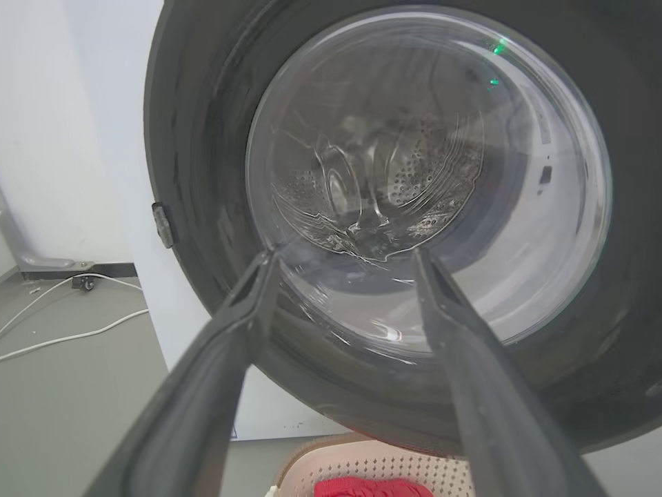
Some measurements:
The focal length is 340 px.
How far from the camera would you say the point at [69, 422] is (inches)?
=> 26.3in.
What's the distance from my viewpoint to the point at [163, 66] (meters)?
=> 0.295m.
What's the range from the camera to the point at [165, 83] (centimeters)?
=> 30.0cm.
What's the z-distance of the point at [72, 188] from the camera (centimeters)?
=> 97.0cm.
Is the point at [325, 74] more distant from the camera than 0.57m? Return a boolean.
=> False
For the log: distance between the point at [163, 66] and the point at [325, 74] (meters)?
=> 0.150m.
